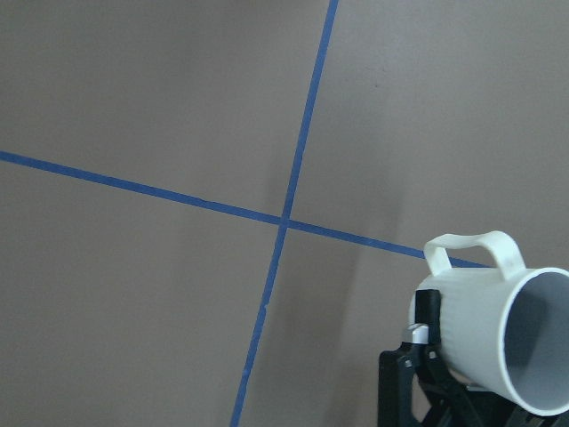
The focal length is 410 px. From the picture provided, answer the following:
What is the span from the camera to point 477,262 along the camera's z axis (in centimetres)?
52.5

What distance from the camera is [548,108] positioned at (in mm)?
528

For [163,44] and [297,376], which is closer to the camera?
[163,44]

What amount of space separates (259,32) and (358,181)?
0.689ft

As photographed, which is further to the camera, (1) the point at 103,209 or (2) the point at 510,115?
(2) the point at 510,115

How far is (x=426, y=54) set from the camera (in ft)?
1.657

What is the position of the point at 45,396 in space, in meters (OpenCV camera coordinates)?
(-0.270, 0.204, 0.465)

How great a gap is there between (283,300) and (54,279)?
0.259 m

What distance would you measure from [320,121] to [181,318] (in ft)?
0.930

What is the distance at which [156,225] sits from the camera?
474 mm

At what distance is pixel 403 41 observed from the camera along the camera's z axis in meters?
0.501

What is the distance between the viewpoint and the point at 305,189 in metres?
0.494

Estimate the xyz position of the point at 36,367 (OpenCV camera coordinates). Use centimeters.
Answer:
(-27.9, 17.1, 46.3)

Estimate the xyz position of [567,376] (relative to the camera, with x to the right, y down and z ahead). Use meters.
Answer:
(0.181, 0.103, 0.263)

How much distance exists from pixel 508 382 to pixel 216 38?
43.4cm

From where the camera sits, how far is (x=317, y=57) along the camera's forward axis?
1.605 ft

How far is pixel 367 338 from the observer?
1.674 feet

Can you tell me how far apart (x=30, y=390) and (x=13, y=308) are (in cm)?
9.6

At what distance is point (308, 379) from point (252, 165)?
26.6 cm

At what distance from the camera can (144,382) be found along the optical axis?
0.478 metres
